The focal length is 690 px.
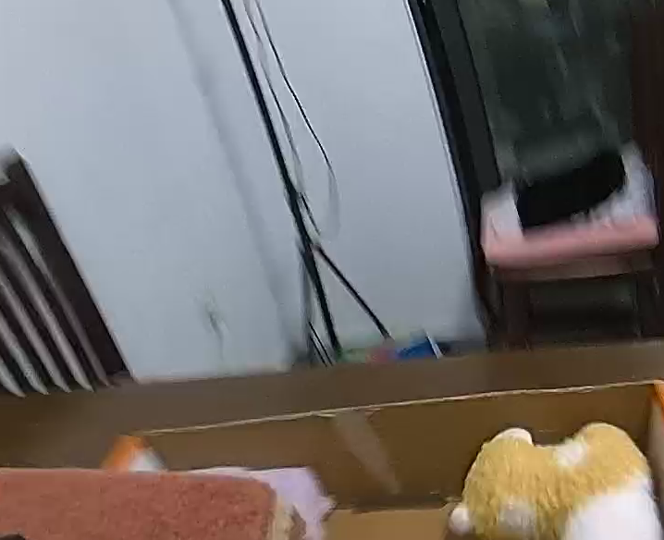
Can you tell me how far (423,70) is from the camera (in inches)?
66.62

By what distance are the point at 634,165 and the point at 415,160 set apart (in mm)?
575

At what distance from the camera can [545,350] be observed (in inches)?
20.93

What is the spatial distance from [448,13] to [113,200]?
3.145 ft

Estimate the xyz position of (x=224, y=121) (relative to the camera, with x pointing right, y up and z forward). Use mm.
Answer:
(-277, 406, 1825)

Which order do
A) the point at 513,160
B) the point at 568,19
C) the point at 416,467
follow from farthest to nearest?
the point at 513,160 → the point at 568,19 → the point at 416,467

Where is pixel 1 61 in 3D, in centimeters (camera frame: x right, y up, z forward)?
(-56.5, 40.0, 110.1)

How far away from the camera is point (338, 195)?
1819 millimetres

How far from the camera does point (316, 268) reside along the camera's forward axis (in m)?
1.793

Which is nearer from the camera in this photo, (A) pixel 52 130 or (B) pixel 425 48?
(A) pixel 52 130

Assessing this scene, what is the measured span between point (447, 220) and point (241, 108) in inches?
24.13

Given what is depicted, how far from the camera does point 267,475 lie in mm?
396

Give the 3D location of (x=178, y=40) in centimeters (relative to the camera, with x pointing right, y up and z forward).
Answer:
(-37.7, 62.0, 172.9)

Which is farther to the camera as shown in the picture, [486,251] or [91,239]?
[486,251]

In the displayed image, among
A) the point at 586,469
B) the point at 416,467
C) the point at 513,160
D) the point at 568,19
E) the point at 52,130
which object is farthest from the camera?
the point at 513,160

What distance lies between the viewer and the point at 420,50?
167.0cm

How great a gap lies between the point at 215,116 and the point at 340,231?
45.5 cm

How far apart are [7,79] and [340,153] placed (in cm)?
89.1

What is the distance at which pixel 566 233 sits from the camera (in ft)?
4.635

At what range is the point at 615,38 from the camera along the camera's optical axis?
1.660m

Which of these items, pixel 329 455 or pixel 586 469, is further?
pixel 329 455

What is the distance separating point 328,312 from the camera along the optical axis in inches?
72.07

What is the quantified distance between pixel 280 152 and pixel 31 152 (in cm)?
65.2
